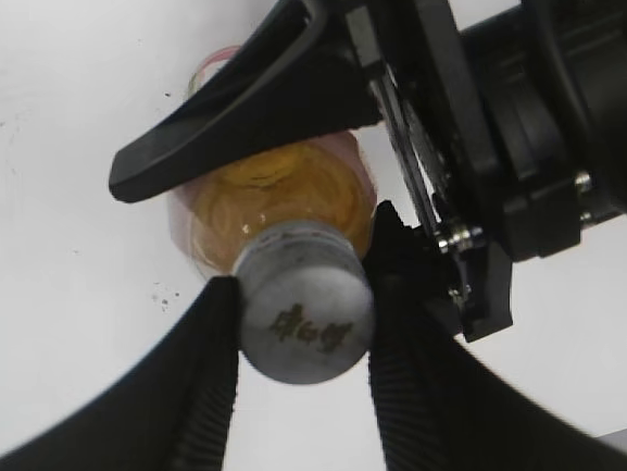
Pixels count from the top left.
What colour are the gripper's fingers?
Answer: The gripper's fingers are black.
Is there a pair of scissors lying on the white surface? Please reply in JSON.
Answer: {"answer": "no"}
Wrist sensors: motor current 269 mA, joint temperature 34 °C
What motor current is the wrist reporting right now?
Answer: The wrist is reporting a motor current of 269 mA.
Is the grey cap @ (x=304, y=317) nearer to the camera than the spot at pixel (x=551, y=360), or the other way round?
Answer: the grey cap @ (x=304, y=317)
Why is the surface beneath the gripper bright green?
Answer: The surface beneath the gripper isn't green; it's a pale white or light grey.
